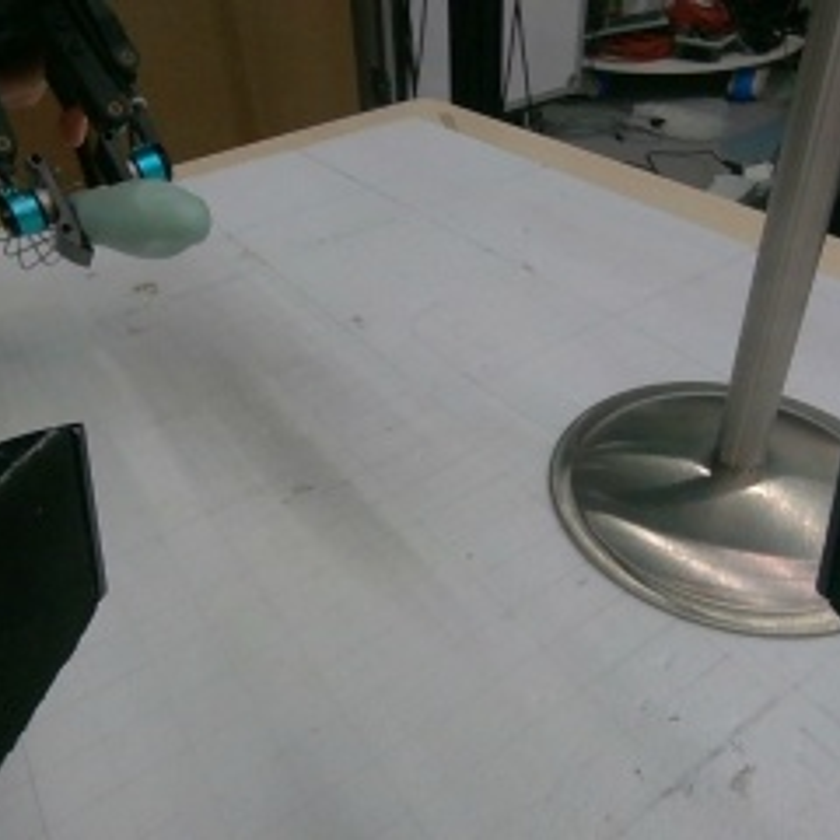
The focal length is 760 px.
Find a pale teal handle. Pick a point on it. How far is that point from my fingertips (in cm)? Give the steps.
Where the fingertips would meet: at (437, 463), depth ≈ 11.2 cm
Pale teal handle: at (145, 218), depth ≈ 24.3 cm
Forward = object depth - fingertip depth = 24.3 - 11.2 = 13.1 cm
Right of the fingertips ≈ -8.3 cm
Down from the fingertips ≈ -7.0 cm
Distance = sqrt(forward^2 + right^2 + down^2) = sqrt(13.1^2 + (-8.3)^2 + (-7.0)^2) = 17.0 cm
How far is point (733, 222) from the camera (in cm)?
51.4
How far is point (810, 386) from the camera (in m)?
0.369
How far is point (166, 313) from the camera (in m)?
0.480
